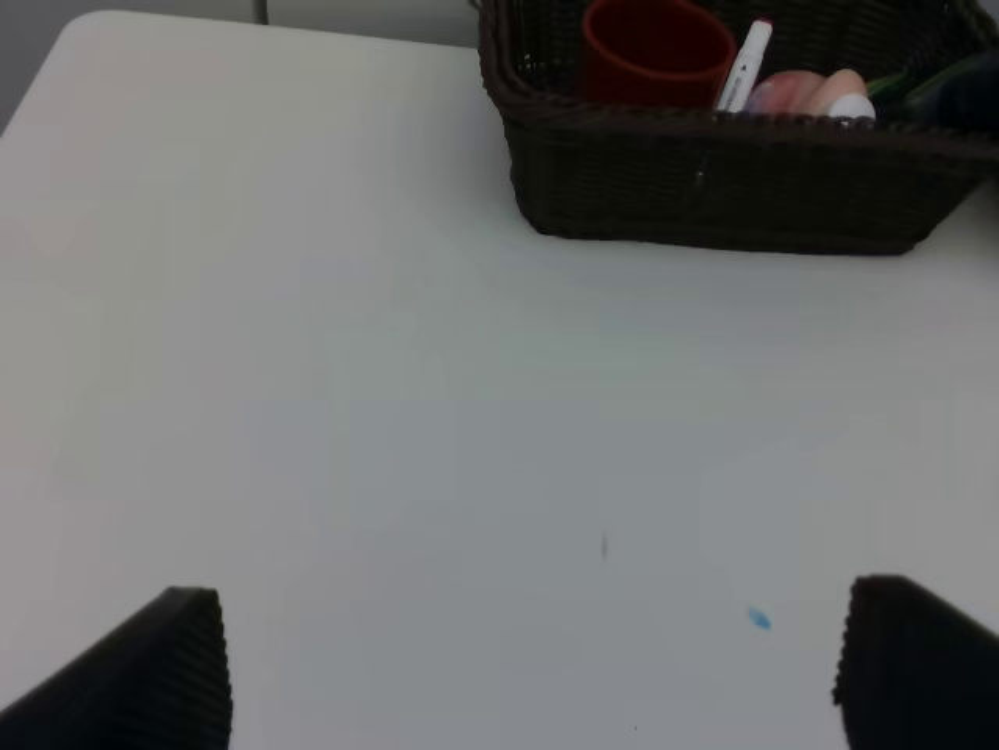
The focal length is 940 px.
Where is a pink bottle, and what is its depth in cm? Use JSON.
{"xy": [807, 92], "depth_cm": 56.1}
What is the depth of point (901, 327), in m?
0.543
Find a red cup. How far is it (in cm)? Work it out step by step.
Location: (657, 52)
Endpoints: (584, 54), (734, 54)
Size in the image = 734 - 584 = 150 px
Real size ≈ 8.4 cm
Depth = focal length * real size / size in the image = 940 * 8.4 / 150 = 52.6 cm
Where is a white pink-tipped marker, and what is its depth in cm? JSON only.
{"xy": [745, 64], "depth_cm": 54.5}
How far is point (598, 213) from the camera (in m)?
0.533
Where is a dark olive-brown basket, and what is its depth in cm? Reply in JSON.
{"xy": [732, 180], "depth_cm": 50.3}
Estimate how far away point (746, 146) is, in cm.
47.7
